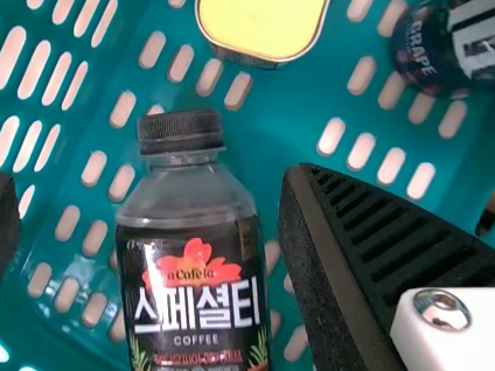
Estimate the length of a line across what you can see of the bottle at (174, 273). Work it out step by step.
True size ≈ 6.0 cm
Opposite edges: (122, 279), (264, 263)
Size in the image = √((264 − 122)² + (279 − 263)²) = 143 px
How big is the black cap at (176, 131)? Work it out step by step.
True size ≈ 3.8 cm
Opposite edges: (138, 135), (221, 128)
Size in the image = √((221 − 138)² + (135 − 128)²) = 83 px
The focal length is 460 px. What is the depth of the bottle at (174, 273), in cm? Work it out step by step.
Distance from the camera = focal length × true size / size in the image = 460 × 6.0 / 143 = 19.3 cm
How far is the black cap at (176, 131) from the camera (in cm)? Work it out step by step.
Distance from the camera = focal length × true size / size in the image = 460 × 3.8 / 83 = 21.1 cm
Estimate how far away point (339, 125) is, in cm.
24.7
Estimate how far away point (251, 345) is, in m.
0.186
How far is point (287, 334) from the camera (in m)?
0.249
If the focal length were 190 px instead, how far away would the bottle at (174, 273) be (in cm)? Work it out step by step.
Distance from the camera = focal length × true size / size in the image = 190 × 6.0 / 143 = 8.0 cm
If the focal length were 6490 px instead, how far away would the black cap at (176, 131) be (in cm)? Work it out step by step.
Distance from the camera = focal length × true size / size in the image = 6490 × 3.8 / 83 = 297.1 cm
